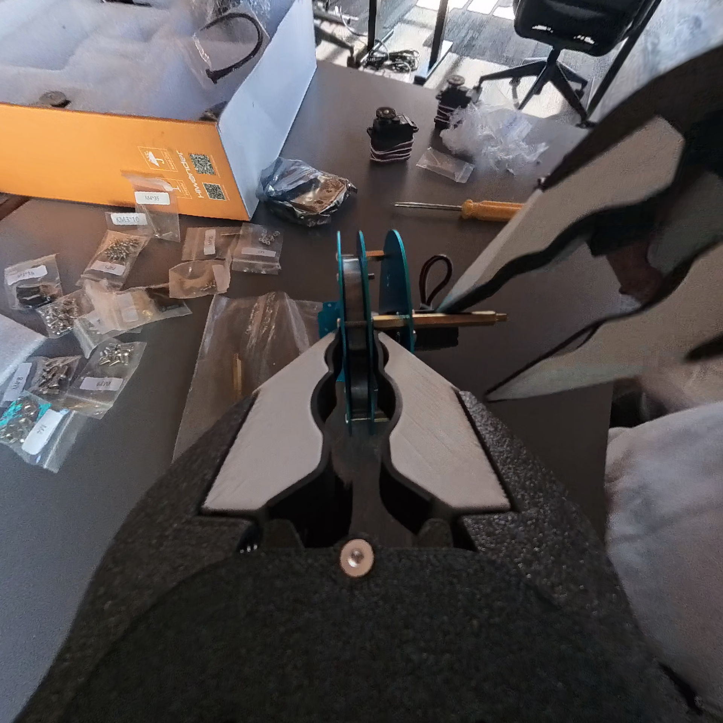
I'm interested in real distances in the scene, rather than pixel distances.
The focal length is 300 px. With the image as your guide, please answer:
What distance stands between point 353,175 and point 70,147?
0.834ft

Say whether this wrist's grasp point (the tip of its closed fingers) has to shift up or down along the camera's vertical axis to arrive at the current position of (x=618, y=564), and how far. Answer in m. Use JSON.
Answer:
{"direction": "down", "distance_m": 0.141}

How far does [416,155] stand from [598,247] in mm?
303

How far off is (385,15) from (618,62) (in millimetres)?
1647

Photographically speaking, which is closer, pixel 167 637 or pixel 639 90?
pixel 167 637

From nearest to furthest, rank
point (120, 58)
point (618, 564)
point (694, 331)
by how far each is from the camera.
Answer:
1. point (694, 331)
2. point (618, 564)
3. point (120, 58)

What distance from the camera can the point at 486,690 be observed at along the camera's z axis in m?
0.039

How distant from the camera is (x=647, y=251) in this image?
0.145 metres

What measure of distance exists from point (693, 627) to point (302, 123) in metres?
0.547

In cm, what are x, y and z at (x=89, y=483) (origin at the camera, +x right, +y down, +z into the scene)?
(-18.1, 8.1, 20.1)

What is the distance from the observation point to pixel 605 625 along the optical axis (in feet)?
0.155

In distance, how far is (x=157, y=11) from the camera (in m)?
0.353

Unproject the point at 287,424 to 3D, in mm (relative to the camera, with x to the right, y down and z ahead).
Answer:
(-20, 17, 83)

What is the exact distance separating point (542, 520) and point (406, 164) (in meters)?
0.395

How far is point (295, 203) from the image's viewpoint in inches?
11.54

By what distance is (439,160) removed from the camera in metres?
0.354

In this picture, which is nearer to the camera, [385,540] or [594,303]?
[385,540]

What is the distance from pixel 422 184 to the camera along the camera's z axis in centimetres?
34.2

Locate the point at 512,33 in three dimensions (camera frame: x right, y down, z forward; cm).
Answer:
(111.0, -241.0, 222.8)

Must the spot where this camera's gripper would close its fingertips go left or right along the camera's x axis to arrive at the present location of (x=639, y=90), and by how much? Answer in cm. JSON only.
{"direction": "right", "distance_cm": 10.1}

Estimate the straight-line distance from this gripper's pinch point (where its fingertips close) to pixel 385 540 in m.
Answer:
0.136

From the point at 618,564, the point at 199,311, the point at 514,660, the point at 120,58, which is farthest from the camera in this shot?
the point at 120,58

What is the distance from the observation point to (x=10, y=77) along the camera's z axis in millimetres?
284

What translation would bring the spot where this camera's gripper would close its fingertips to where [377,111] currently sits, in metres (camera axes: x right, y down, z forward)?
(0.017, -0.246, 0.163)

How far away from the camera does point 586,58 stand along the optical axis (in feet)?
6.770

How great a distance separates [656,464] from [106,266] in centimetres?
46.5

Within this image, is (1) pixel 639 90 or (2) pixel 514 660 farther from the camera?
(1) pixel 639 90
